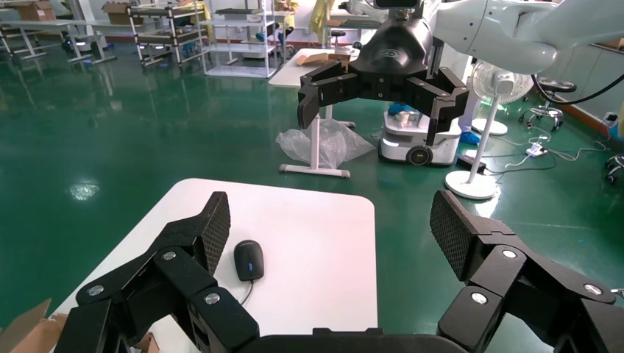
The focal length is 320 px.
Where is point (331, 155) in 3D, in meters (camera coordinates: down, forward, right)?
(-0.189, 2.434, 0.142)

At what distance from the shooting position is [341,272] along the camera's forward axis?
2.230 ft

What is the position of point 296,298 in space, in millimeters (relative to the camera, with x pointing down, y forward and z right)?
(229, 620, -32)

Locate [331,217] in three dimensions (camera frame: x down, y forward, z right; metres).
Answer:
(0.096, 0.832, 0.049)

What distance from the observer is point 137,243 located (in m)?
0.742

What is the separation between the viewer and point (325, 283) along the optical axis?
2.145 feet

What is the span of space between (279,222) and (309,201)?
119mm

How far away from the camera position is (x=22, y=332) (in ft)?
1.694

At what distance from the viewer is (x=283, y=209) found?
2.798 ft

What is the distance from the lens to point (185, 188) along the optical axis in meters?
0.925

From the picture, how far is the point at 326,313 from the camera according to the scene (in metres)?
0.595

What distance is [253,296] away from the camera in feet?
2.037

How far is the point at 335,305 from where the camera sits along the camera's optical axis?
2.000ft
